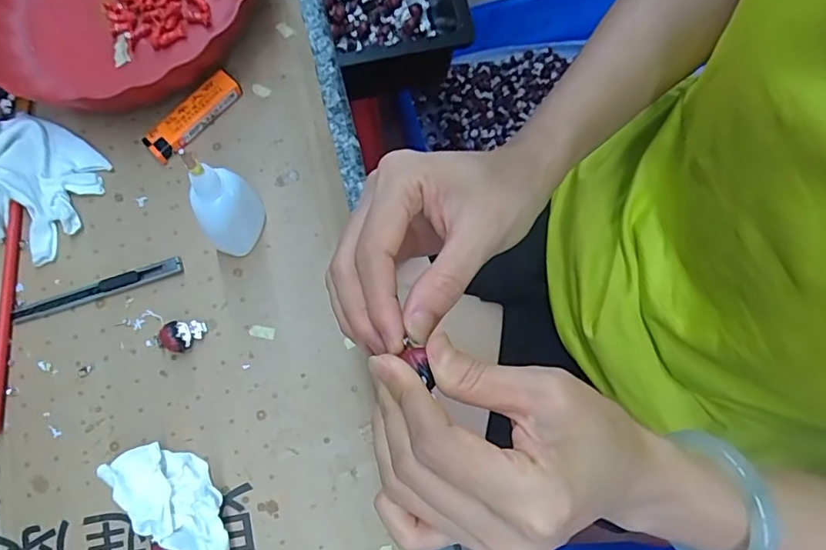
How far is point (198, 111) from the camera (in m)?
0.385
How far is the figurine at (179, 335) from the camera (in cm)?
35.9
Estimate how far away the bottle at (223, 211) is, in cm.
33.3
